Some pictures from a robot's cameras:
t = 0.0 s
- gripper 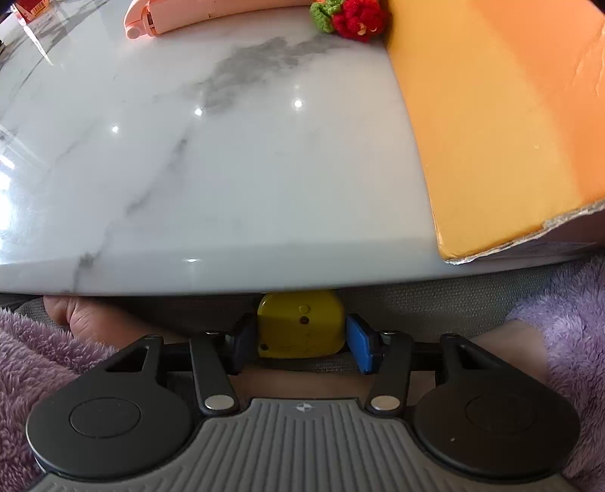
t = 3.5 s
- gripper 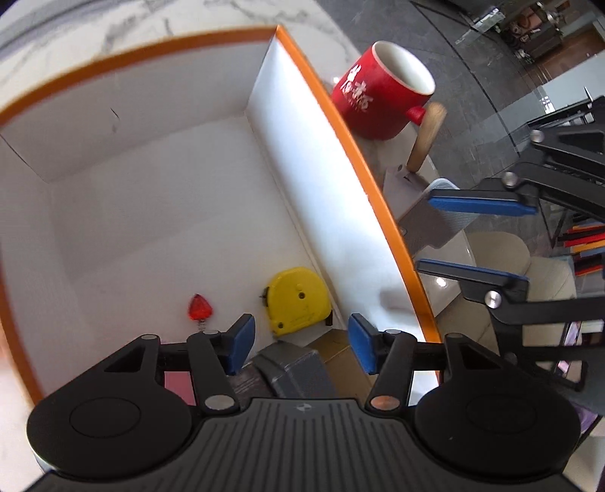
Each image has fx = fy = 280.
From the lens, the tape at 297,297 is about 20.2 centimeters away.
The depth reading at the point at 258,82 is 19.1 centimeters.
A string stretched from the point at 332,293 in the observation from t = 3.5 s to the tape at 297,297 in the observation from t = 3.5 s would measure 3.5 centimeters.
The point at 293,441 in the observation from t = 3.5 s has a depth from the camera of 4.7 centimeters.
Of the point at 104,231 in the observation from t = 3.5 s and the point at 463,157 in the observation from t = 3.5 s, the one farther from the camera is the point at 463,157 in the observation from t = 3.5 s.
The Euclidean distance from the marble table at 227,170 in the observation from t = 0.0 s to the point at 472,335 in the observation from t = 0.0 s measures 16.1 centimeters.
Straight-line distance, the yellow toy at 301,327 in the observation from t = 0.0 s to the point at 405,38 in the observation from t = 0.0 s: 16.0 centimeters.
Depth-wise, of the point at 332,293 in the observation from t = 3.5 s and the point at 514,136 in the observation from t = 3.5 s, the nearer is the point at 332,293 in the observation from t = 3.5 s.
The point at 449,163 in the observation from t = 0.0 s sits 10.2 centimeters from the camera.
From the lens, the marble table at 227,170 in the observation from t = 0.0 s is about 11.9 centimeters away.
